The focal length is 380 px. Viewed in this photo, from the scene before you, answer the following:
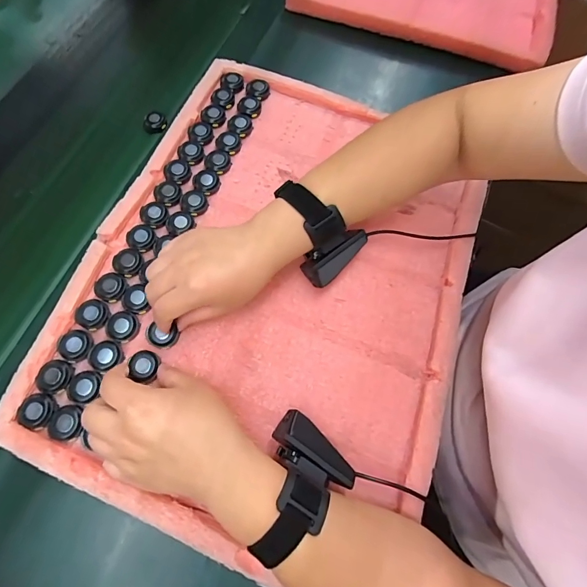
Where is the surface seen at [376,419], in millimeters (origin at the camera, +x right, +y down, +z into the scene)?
(73, 113, 375)

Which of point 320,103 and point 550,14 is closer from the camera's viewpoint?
point 320,103

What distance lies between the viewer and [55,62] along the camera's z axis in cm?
53.5

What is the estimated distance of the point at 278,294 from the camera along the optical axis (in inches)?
15.74

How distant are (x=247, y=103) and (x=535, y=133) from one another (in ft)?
1.02

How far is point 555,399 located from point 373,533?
154mm

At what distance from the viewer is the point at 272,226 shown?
1.085 feet

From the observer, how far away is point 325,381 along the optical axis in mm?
380

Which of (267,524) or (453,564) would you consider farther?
(453,564)

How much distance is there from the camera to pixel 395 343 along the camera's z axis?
0.40 meters

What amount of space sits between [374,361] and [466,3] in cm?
59.4

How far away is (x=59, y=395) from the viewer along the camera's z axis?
0.34 meters

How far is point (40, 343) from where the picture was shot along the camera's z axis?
1.120ft

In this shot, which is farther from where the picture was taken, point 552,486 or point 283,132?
point 283,132

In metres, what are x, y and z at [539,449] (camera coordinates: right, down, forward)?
(0.163, 0.102, 0.288)

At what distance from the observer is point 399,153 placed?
34.2 centimetres

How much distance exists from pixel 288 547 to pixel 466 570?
5.32 inches

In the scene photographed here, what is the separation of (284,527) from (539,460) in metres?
0.18

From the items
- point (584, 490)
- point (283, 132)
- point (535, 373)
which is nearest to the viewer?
point (584, 490)

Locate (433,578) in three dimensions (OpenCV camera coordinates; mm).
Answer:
(91, 189, 292)

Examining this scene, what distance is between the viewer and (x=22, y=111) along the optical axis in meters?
0.53

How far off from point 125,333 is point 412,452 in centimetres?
28.5

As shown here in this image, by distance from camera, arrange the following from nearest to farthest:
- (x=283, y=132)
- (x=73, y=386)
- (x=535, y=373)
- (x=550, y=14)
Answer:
(x=535, y=373) → (x=73, y=386) → (x=283, y=132) → (x=550, y=14)
